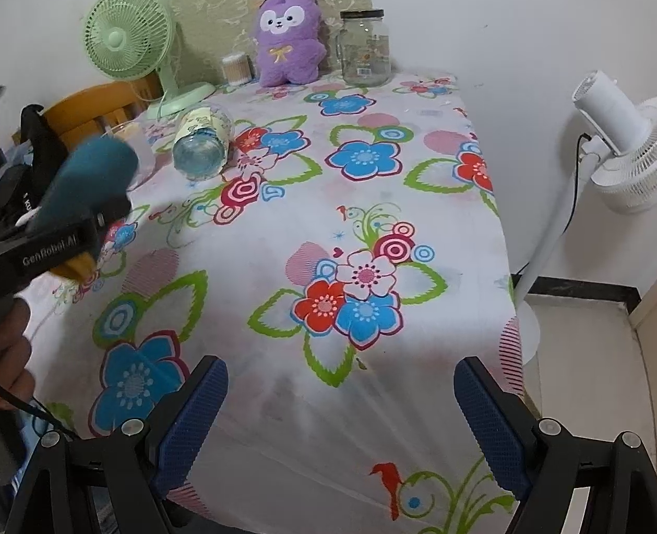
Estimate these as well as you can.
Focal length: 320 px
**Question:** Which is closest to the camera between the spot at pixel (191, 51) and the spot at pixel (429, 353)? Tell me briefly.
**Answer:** Closer: the spot at pixel (429, 353)

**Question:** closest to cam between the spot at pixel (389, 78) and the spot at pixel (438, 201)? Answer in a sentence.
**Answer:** The closer one is the spot at pixel (438, 201).

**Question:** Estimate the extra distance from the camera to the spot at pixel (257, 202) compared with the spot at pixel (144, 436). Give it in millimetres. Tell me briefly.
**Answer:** Around 224 millimetres, I think.

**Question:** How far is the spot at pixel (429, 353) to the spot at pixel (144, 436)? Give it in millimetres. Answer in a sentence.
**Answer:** It's about 150 millimetres.

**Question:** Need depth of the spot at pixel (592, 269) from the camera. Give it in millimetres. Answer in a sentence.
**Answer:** The depth is 835 millimetres.

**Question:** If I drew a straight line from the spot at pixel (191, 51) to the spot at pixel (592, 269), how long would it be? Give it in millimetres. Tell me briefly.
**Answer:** ~1378 millimetres

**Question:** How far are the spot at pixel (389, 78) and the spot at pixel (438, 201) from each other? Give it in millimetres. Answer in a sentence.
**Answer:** It's about 395 millimetres.

